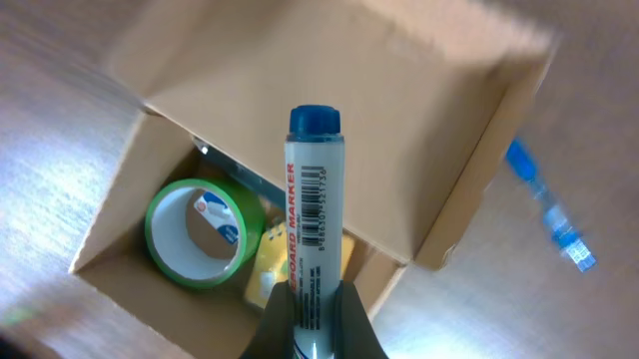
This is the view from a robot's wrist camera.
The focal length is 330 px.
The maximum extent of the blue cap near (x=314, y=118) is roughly 0.01m.
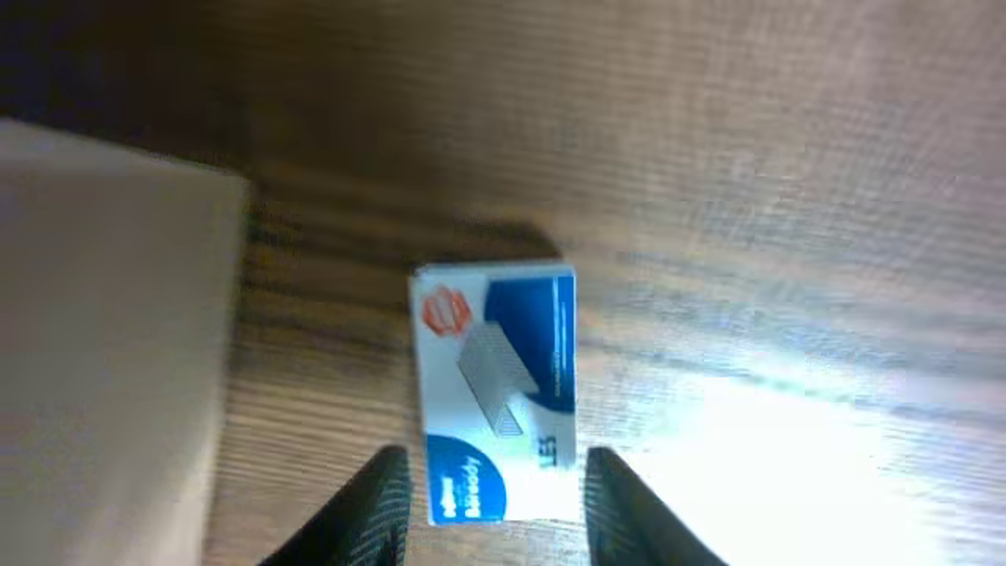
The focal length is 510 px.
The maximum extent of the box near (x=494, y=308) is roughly 0.05m.
